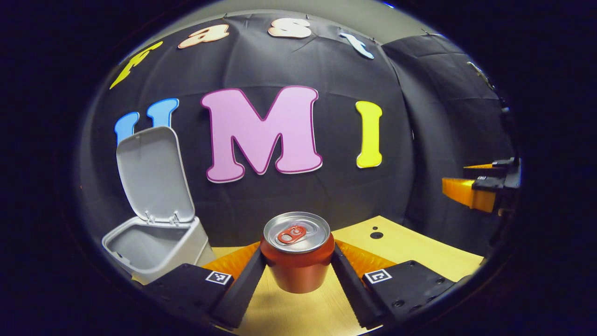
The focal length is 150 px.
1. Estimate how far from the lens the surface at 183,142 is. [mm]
The depth is 343 mm.
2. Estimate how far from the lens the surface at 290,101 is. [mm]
The depth is 405 mm.
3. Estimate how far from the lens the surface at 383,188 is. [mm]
The depth is 634 mm.
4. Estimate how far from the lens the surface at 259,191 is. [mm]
The depth is 461 mm.
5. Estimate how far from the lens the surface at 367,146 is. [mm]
The depth is 535 mm.
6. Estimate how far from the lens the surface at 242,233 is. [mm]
The depth is 493 mm.
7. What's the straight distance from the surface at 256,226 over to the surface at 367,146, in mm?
About 546 mm.
